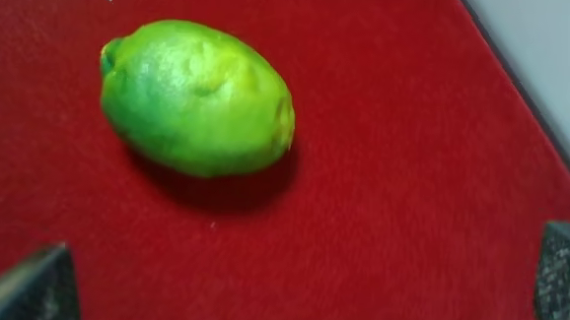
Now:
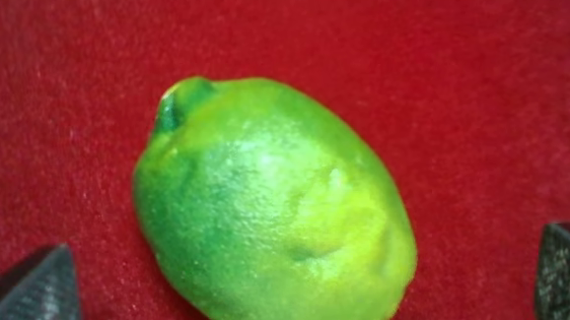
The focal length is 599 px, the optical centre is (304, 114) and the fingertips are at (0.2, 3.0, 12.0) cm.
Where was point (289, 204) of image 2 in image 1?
[184, 67]
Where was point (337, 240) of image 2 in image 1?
[220, 77]
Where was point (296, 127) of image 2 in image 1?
[175, 31]
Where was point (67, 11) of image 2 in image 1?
[30, 47]
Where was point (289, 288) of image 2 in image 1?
[203, 111]
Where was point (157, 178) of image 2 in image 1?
[110, 91]
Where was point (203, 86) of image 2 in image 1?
[119, 39]
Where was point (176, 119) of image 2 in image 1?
[111, 62]
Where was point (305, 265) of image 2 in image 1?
[208, 97]
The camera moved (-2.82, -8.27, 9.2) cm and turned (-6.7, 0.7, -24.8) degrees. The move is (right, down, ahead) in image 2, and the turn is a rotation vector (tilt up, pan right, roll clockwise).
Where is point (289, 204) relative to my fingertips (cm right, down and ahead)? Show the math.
Same point in image 1: (184, 67)
Lens distortion: small
With the camera's turn undone = (184, 67) rotated by (6.7, -0.7, 24.8) degrees = (221, -52)
Disparity in y = -52 - 204 = -256 px
Pixels from centre = -52 - 114 = -166 px
Depth = (focal length * move down - pixels from centre * move ahead) / disparity = (599 * (-8.27) - (-166) * 9.2) / (-256) = (-4953.73 - (-1527.2)) / (-256) = -3426.53 / (-256) = 13.4 cm
Right of the camera = (x - centre x) * depth / focal length = (289 - 304) * 13.4 / 599 = -0.3 cm
Down from the camera = (y - centre y) * depth / focal length = (204 - 114) * 13.4 / 599 = 2.0 cm
From the fingertips = (right, down, depth) - fingertips = (-0.3, 2.0, 13.4) - (0.2, 3.0, 12.0) = (-0.5, -1.0, 1.4) cm
Between the fingers? no
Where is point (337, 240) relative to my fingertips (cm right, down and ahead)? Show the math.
Same point in image 1: (220, 77)
Lens distortion: small
With the camera's turn undone = (220, 77) rotated by (6.7, -0.7, 24.8) degrees = (250, -26)
Disparity in y = -26 - 240 = -266 px
Pixels from centre = -26 - 114 = -140 px
Depth = (focal length * move down - pixels from centre * move ahead) / disparity = (599 * (-8.27) - (-140) * 9.2) / (-266) = (-4953.73 - (-1288)) / (-266) = -3665.73 / (-266) = 13.8 cm
Right of the camera = (x - centre x) * depth / focal length = (337 - 304) * 13.8 / 599 = 0.8 cm
Down from the camera = (y - centre y) * depth / focal length = (240 - 114) * 13.8 / 599 = 2.9 cm
From the fingertips = (right, down, depth) - fingertips = (0.8, 2.9, 13.8) - (0.2, 3.0, 12.0) = (0.6, -0.1, 1.8) cm
Between the fingers? no
